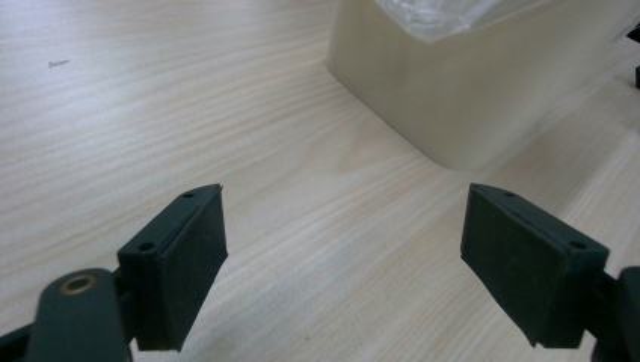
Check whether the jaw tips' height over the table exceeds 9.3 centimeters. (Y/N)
N.
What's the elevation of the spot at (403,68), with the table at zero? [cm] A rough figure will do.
4 centimeters.
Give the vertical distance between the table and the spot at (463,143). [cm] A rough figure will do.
2 centimeters.
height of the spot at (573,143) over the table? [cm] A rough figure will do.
0 centimeters.
